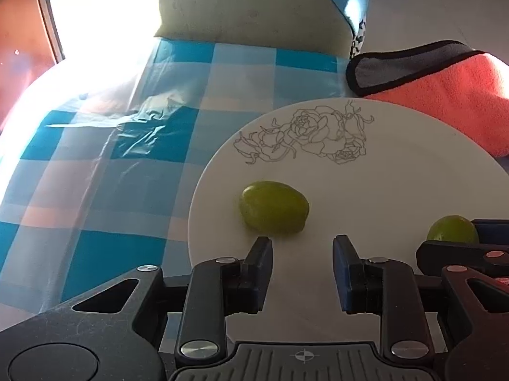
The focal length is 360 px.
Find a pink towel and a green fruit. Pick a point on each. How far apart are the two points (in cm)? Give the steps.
Pink towel: pixel (479, 96), depth ≈ 27.8 cm
Green fruit: pixel (271, 207), depth ≈ 17.8 cm
Difference across the image ≈ 18.3 cm
Depth difference = 27.8 - 17.8 = 10.0 cm
Distance = sqrt(difference across the image^2 + depth difference^2) = sqrt(18.3^2 + 10.0^2) = 20.9 cm
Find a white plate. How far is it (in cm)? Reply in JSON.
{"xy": [391, 170], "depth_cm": 23.2}
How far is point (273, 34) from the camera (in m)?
0.32
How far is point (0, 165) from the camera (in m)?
0.20
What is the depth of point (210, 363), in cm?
5.7
